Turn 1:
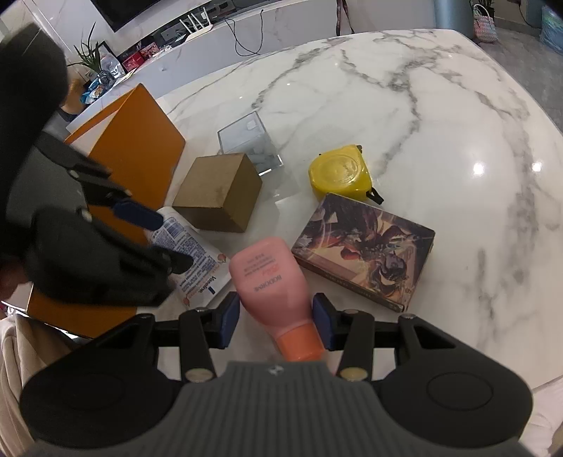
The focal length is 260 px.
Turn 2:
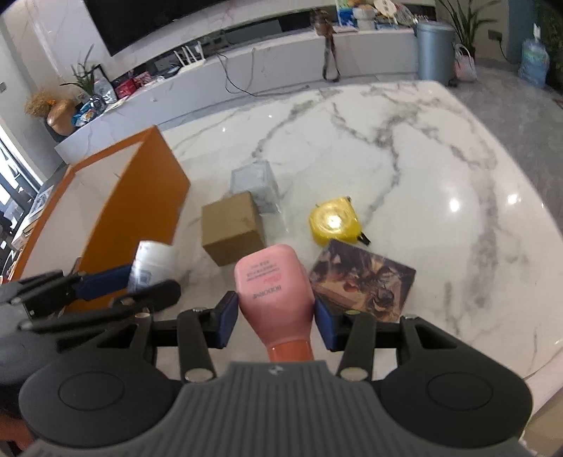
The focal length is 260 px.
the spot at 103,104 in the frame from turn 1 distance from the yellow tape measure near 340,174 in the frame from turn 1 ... 2271 mm
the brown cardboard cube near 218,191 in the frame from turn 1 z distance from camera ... 201 mm
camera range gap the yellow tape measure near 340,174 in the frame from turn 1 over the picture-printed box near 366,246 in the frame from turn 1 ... 38 mm
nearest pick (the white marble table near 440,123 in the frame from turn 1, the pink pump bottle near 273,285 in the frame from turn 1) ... The pink pump bottle
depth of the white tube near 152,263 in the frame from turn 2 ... 162 mm
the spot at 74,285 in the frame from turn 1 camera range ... 71 mm
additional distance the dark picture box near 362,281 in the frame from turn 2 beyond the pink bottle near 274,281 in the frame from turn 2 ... 71 mm
